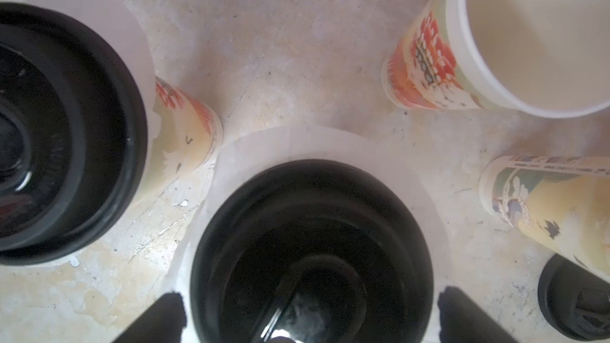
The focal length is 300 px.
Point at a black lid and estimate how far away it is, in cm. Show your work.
Pixel: (312, 281)
Edge pixels: (191, 287), (432, 287)
Apparent span = 432 − 191 = 241 px
Actual span ≈ 8.5 cm
Distance = focal length × actual span / apparent span = 300 × 8.5 / 241 = 10.6 cm
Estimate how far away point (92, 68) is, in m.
0.10
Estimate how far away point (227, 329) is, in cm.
9.6
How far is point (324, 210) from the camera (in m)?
0.10
